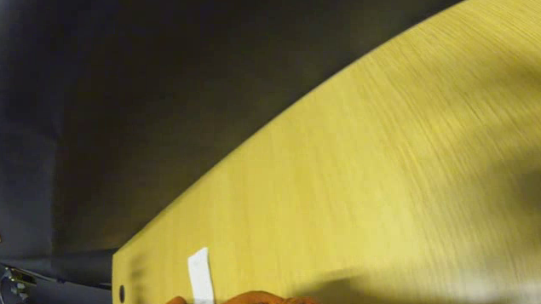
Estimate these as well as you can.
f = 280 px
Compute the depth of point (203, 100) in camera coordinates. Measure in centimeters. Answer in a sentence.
The camera is 24.5 cm from point (203, 100).
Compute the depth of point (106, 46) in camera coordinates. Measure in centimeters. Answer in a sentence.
The camera is 15.8 cm from point (106, 46).
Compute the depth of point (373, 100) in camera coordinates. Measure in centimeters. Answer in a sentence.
The camera is 22.2 cm from point (373, 100).
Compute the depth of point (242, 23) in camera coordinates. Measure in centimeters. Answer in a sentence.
The camera is 18.3 cm from point (242, 23).
